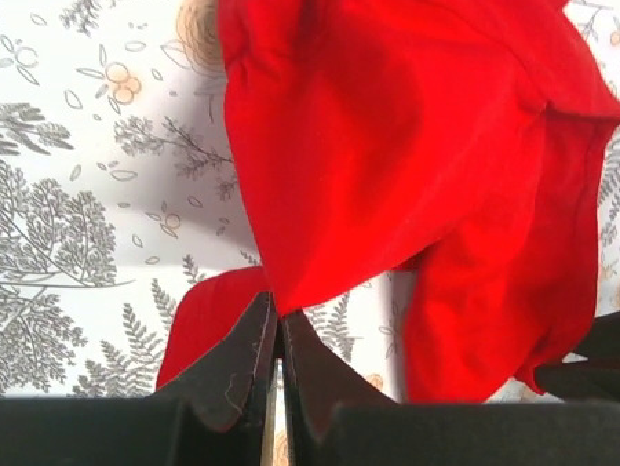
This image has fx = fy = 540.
By my estimate, point <46, 39> is 8.7 inches from the camera.
By my estimate, point <193, 233> is 10.4 inches from the camera.
By my estimate, point <25, 251> is 9.2 inches from the camera.
By my estimate, point <514, 386> is 15.2 inches from the camera.
By my estimate, point <18, 368> is 9.5 inches from the camera.
By my estimate, point <261, 327> is 4.4 inches from the camera.
The segment joining point <594, 418> and point <46, 39> has a length of 9.7 inches.
The 3D distance between point <25, 251> and point <261, 327> comes to 6.6 inches.
